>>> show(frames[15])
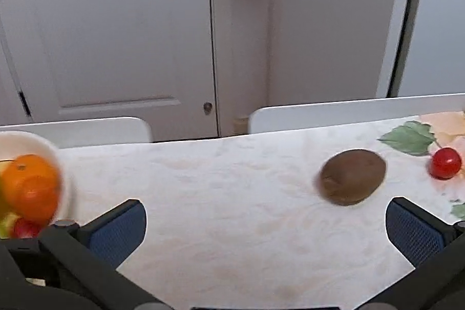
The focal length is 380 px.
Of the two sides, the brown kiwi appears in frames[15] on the right.
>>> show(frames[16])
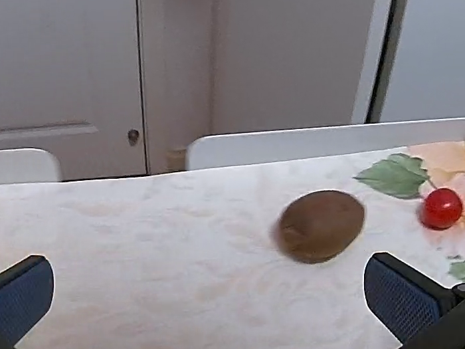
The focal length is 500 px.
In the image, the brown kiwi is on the right.
